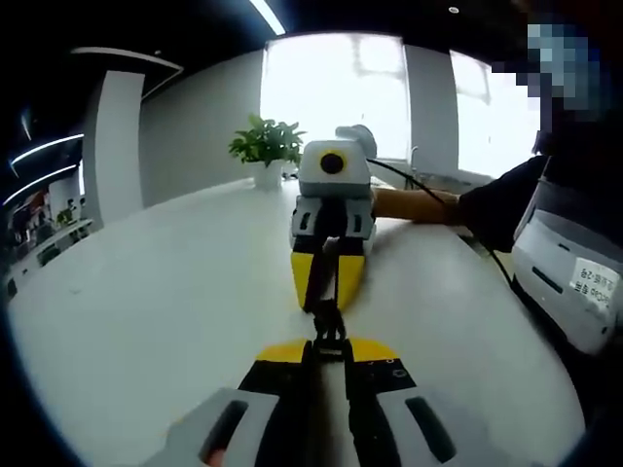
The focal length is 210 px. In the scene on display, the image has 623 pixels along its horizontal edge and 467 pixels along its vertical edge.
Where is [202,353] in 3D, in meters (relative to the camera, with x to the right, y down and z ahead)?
(-0.081, 0.074, 0.111)

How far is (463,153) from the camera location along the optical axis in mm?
1910

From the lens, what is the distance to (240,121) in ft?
6.903

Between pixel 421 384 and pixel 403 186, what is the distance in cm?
238.5

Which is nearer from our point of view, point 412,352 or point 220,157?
point 412,352

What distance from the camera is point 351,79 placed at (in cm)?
185.1

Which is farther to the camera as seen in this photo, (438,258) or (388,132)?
(388,132)

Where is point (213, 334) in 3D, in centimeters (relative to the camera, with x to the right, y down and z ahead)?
(-8.1, 6.6, 13.0)

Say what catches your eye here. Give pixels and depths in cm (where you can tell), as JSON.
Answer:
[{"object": "bench", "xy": [165, 292], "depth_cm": 16.9}, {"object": "potted plant", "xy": [265, 149], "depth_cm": 81.0}, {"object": "bright window", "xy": [341, 92]}, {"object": "buckle", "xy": [329, 334], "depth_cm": 12.9}]

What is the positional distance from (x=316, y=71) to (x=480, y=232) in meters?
2.625

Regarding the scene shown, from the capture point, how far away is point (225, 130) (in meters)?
2.147

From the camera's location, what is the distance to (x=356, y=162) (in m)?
0.196

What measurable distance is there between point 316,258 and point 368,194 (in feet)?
0.319

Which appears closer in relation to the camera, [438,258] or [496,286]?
[496,286]

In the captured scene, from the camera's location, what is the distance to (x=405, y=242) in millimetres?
286

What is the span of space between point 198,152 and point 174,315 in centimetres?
294.1

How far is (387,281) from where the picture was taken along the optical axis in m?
0.196

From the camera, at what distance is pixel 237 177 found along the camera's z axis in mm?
2396
